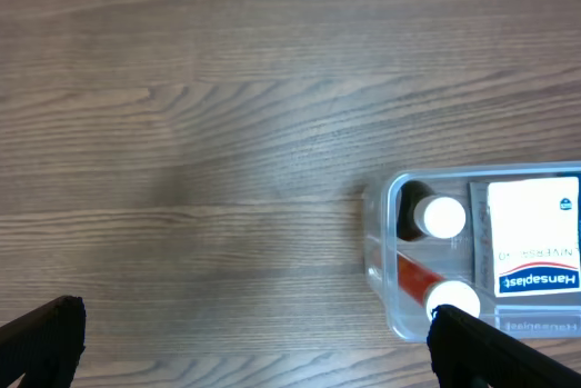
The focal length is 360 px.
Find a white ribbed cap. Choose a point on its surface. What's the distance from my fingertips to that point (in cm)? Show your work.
Where the fingertips would meet: at (252, 316), depth ≈ 9.5 cm
White ribbed cap: at (440, 216), depth ≈ 25.5 cm
Ahead = object depth - fingertip depth = 25.5 - 9.5 = 16.0 cm
Right of the fingertips ≈ 13.1 cm
Down from the fingertips ≈ -1.4 cm
Total distance = √(ahead² + right² + down²) = √(16.0² + 13.1² + (-1.4)²) = 20.7 cm
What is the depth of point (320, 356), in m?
0.376
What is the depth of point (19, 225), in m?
0.372
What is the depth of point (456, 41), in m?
0.365
